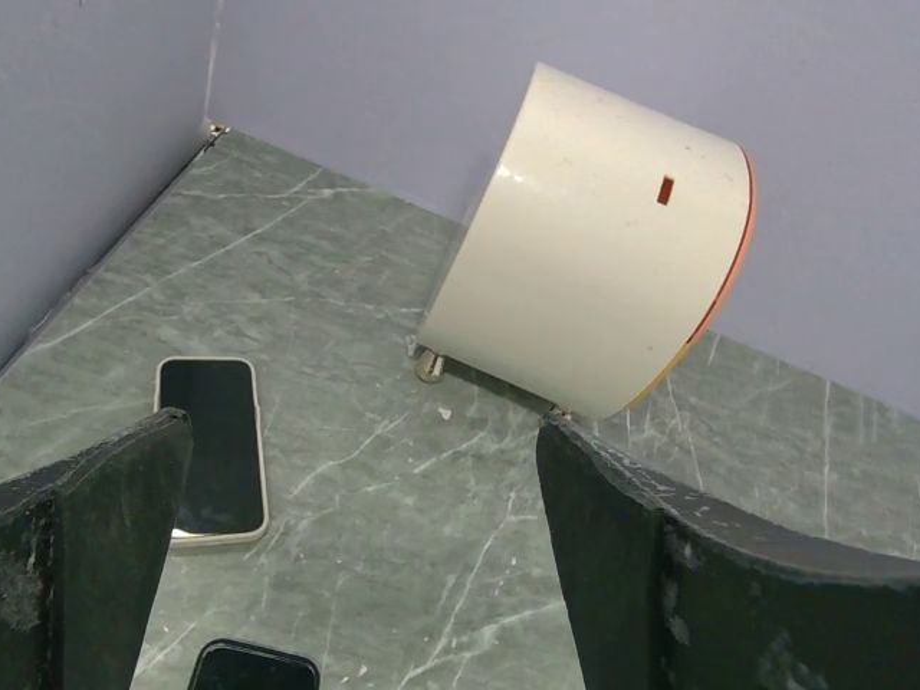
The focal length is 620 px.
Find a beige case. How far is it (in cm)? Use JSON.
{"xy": [592, 265], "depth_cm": 40.4}
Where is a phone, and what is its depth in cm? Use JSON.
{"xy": [203, 384], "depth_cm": 47.8}
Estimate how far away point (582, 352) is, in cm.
44.0
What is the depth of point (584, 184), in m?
0.397
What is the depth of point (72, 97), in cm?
43.9
